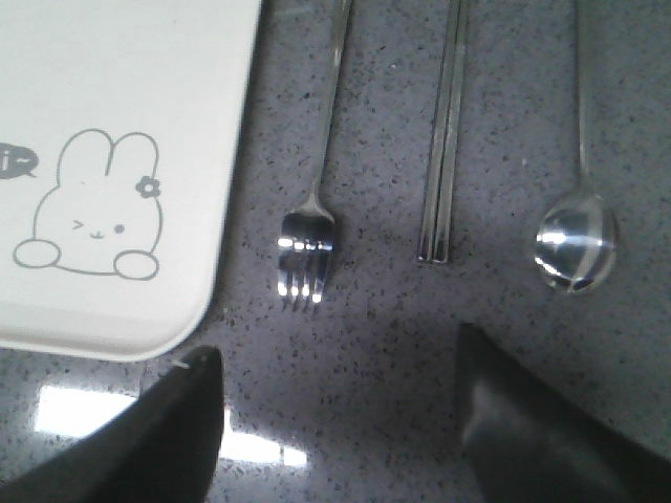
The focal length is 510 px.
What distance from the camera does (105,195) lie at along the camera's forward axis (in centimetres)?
24.7

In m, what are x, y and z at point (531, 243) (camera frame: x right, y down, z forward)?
(0.093, 0.002, 0.243)

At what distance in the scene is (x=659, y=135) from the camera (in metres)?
0.254

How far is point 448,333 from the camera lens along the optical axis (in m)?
0.234

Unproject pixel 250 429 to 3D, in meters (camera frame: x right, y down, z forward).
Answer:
(-0.036, 0.082, 0.225)

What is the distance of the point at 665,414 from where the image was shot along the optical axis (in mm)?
226

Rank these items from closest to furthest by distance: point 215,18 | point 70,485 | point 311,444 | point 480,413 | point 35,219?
point 70,485 < point 480,413 < point 311,444 < point 35,219 < point 215,18

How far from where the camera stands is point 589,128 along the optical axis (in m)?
0.255

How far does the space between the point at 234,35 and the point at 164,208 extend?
0.097m

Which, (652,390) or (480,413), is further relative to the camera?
(652,390)

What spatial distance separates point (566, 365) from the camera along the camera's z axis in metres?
0.231

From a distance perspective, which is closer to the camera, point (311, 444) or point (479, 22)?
point (311, 444)

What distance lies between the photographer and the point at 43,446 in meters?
0.224

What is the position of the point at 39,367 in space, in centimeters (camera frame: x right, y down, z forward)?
(-13.0, 5.7, 23.1)

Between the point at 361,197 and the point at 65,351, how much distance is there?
14.6 centimetres

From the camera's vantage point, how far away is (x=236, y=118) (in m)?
0.244

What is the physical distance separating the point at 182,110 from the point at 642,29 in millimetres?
238

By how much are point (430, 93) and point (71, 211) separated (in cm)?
18.3

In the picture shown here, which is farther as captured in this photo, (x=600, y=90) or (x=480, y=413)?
(x=600, y=90)

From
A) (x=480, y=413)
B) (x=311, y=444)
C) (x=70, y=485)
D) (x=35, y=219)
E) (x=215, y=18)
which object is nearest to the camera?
(x=70, y=485)

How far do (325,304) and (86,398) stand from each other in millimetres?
112

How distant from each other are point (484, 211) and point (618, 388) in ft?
0.316

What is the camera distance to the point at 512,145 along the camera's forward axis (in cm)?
25.4
